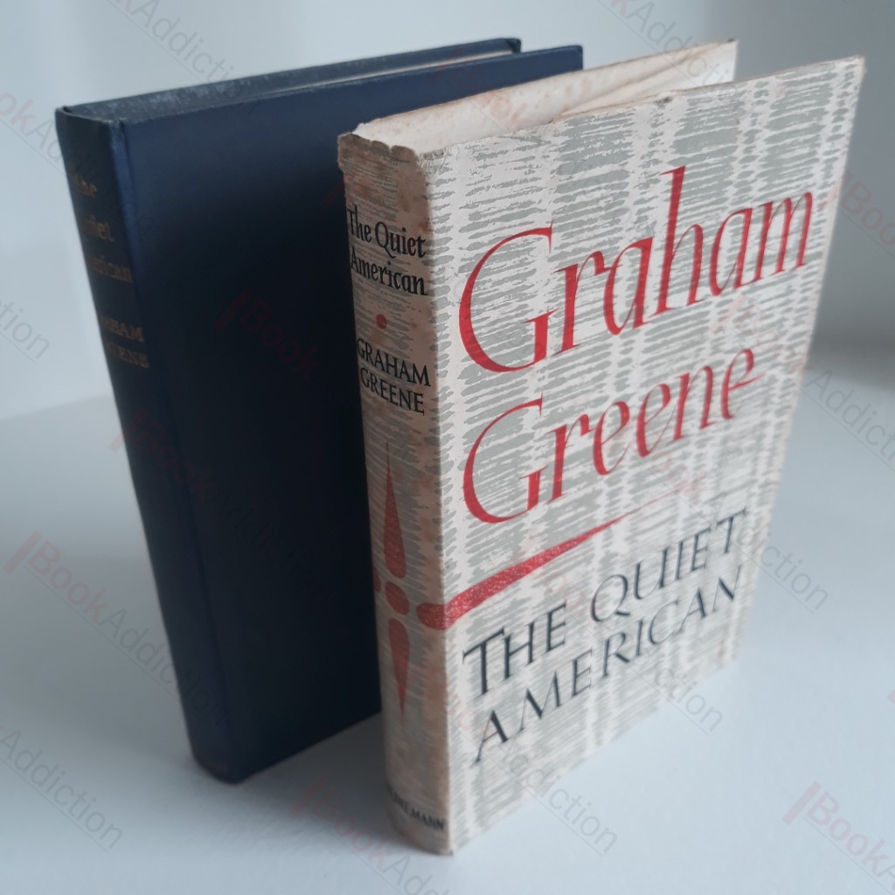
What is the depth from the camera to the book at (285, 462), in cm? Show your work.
Edges: (318, 65), (318, 742)
Actual size parallel to the image plane ≈ 19.5 cm
Size in pixels = 742 - 65 = 677 px
Focal length ≈ 930 px
Distance = focal length × actual size / size in pixels = 930 × 19.5 / 677 = 26.8 cm
